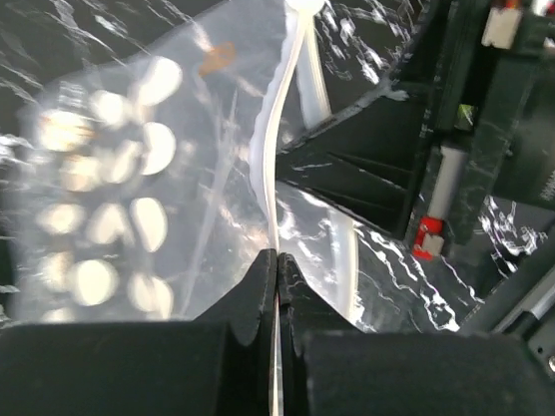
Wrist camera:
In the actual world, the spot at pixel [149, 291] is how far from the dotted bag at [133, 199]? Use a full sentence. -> The 3D distance between the spot at pixel [149, 291] and the dotted bag at [133, 199] comes to 8.0 cm.
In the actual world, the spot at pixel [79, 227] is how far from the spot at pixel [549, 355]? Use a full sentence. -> The 3D distance between the spot at pixel [79, 227] and the spot at pixel [549, 355] comes to 45.1 cm.
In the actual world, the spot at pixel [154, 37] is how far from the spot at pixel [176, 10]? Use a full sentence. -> The 3D distance between the spot at pixel [154, 37] and the spot at pixel [176, 10] comes to 3.3 cm.
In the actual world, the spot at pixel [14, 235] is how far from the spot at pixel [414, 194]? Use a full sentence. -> The 3D distance between the spot at pixel [14, 235] and the spot at pixel [414, 194] comes to 31.8 cm.
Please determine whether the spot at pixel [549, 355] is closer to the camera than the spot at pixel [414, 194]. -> No
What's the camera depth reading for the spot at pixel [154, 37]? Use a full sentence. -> The range from the camera to the spot at pixel [154, 37] is 34.9 cm.
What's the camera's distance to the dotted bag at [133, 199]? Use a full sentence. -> From the lens, the dotted bag at [133, 199] is about 33.3 cm away.
